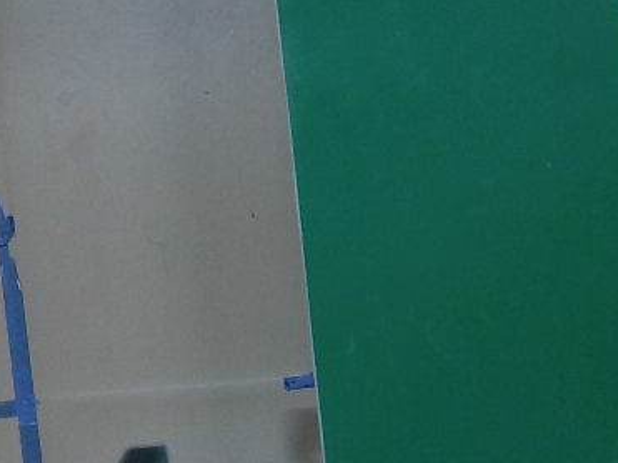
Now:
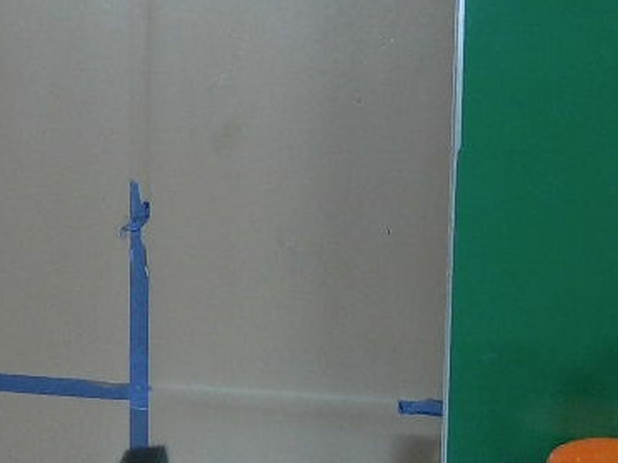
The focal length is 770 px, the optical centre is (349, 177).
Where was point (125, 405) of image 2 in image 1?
[13, 422]
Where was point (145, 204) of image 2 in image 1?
[9, 218]
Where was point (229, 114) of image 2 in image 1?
[81, 120]
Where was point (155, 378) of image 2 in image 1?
[41, 391]
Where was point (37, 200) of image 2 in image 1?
out of view
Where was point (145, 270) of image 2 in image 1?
[17, 284]
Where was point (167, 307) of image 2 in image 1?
[43, 318]
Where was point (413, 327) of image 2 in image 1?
[287, 303]
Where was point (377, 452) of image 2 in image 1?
[268, 430]
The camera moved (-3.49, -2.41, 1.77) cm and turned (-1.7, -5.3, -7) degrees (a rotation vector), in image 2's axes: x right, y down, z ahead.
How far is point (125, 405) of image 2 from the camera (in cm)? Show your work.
Same point in image 1: (13, 422)
Lens distortion: small
Corrected for the turn = (13, 422) rotated by (1.7, 5.3, 7) degrees = (72, 352)
Shift in x = 72 - 125 = -53 px
Pixels from centre = 72 - 349 = -277 px
Depth = (focal length · move right - pixels from centre · move ahead) / shift = (770 · (-3.49) - (-277) · 1.77) / (-53) = (-2687.3 - (-490.29)) / (-53) = -2197.01 / (-53) = 41.5 cm
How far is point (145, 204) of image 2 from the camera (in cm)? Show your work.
Same point in image 1: (9, 218)
Lens distortion: small
Corrected for the turn = (9, 218) rotated by (1.7, 5.3, 7) degrees = (90, 158)
Shift in x = 90 - 145 = -55 px
Pixels from centre = 90 - 349 = -259 px
Depth = (focal length · move right - pixels from centre · move ahead) / shift = (770 · (-3.49) - (-259) · 1.77) / (-55) = (-2687.3 - (-458.43)) / (-55) = -2228.87 / (-55) = 40.5 cm
